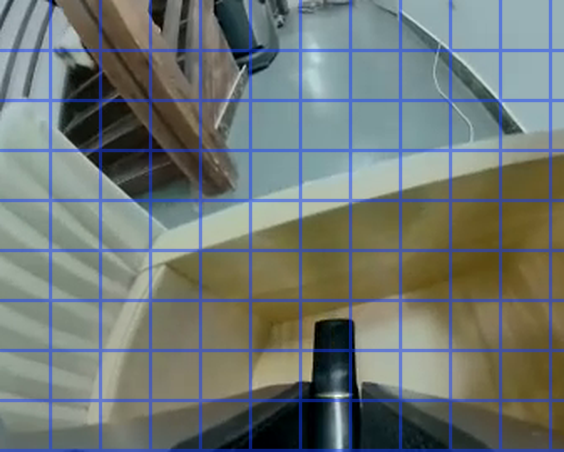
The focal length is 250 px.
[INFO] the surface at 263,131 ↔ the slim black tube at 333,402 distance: 138.4 cm.
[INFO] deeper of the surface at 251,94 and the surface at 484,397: The surface at 251,94.
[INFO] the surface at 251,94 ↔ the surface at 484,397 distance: 190.4 cm.
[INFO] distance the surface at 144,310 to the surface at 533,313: 20.7 cm.
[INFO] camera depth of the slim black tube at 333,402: 10.3 cm.
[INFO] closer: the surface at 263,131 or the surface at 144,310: The surface at 144,310.
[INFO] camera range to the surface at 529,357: 9.0 cm.
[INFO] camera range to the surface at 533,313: 10.1 cm.
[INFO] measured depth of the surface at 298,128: 126.6 cm.
